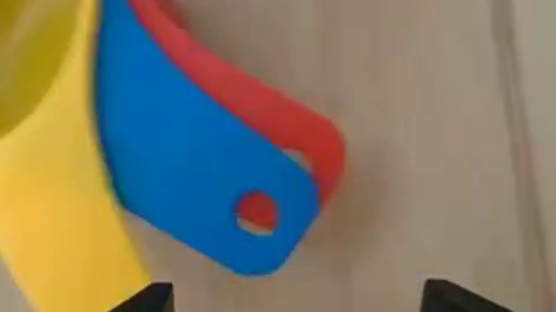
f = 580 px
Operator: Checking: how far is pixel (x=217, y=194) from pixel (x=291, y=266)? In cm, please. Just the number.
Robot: 5.2
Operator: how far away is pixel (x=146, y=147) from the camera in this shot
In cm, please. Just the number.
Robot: 13.6
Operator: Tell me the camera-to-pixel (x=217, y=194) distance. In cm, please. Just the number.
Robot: 13.5
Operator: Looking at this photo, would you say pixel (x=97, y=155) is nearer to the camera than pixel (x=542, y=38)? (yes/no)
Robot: Yes.
